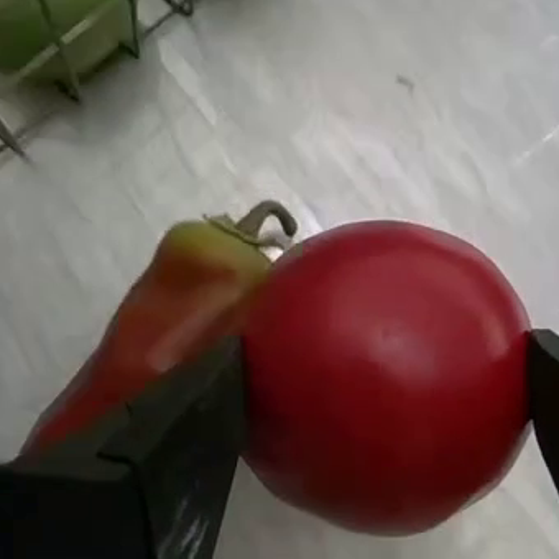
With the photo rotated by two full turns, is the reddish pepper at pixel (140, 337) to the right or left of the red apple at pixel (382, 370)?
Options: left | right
left
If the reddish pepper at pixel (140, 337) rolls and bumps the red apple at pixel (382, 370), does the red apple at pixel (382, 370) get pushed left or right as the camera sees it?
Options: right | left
right
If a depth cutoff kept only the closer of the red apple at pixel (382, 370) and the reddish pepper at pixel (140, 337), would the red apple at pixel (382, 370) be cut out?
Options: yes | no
no
